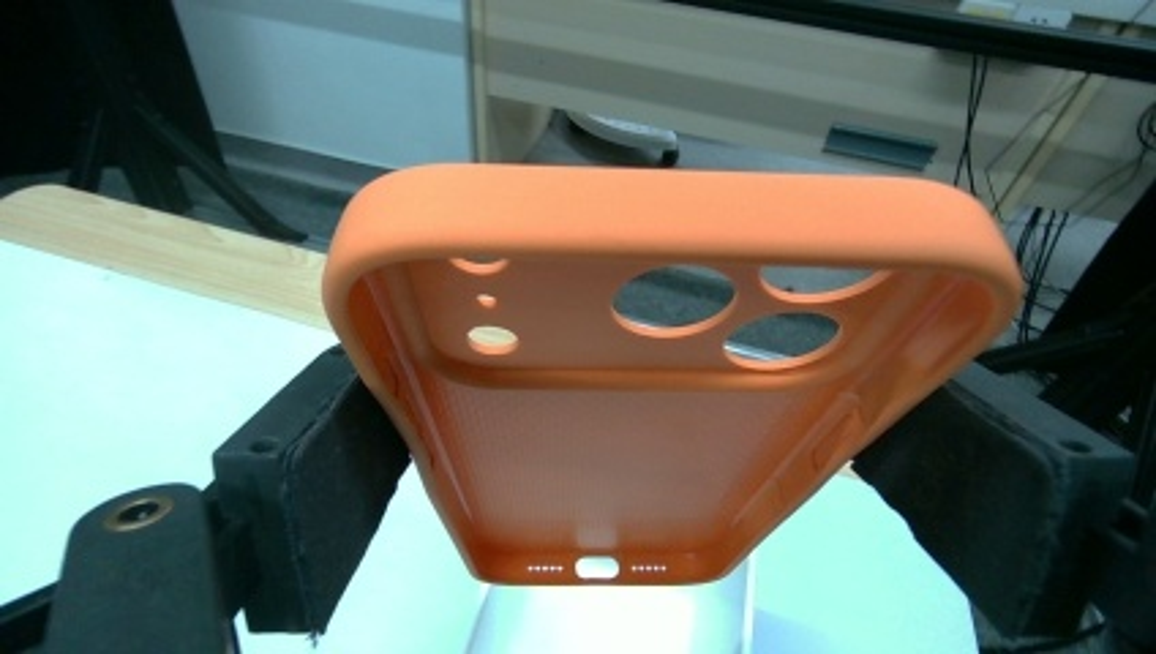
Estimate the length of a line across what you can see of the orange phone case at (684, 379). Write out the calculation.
True span ~ 6.9 cm
Edges: (355, 369), (933, 388)
Apparent span = sqrt((933 - 355)**2 + (388 - 369)**2) = 578 px
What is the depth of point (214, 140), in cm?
140.4
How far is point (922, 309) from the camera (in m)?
0.07
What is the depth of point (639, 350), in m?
0.08
